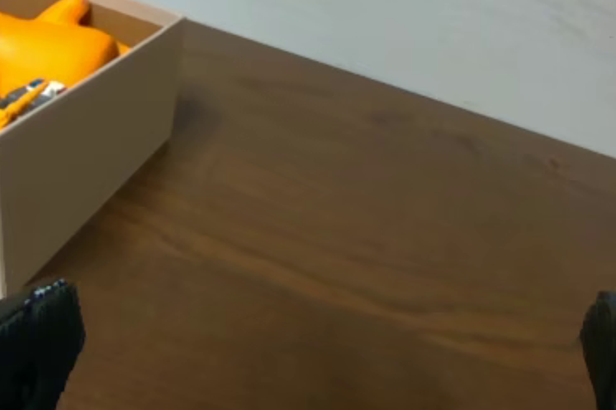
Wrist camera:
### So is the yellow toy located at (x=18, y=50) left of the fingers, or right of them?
left

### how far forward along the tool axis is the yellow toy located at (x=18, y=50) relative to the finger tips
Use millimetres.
252

